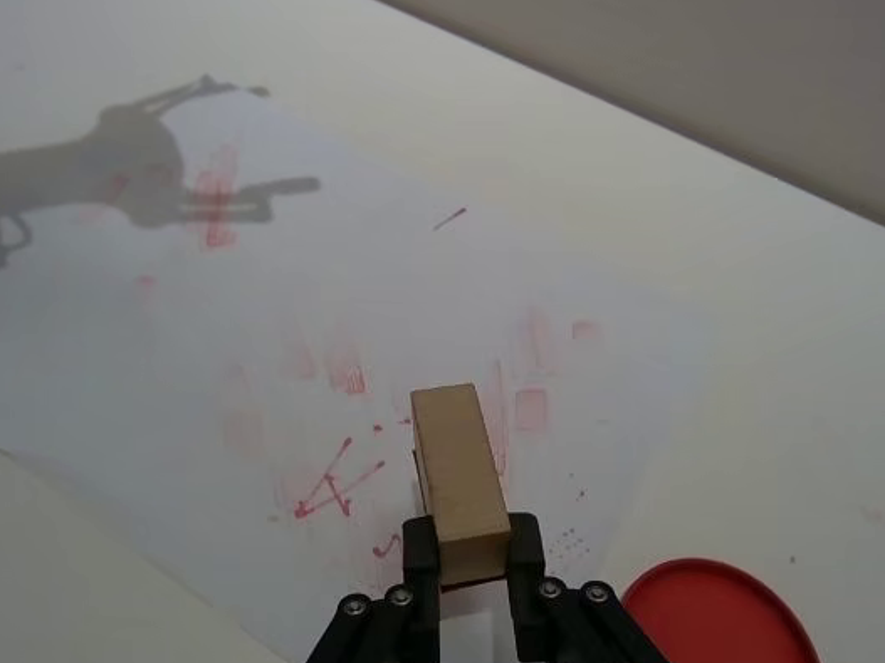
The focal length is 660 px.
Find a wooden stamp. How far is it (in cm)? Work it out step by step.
Position in the image: (459, 467)
Edges: (440, 387), (481, 581)
Apparent size = √((481 - 440)² + (581 - 387)²) = 198 px
Real size ≈ 5.1 cm
Depth = focal length · real size / apparent size = 660 · 5.1 / 198 = 17.0 cm
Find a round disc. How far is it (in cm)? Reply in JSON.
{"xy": [733, 643], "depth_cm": 20.1}
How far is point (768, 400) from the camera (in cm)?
26.9
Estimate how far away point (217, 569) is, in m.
0.216
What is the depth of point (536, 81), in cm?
38.0
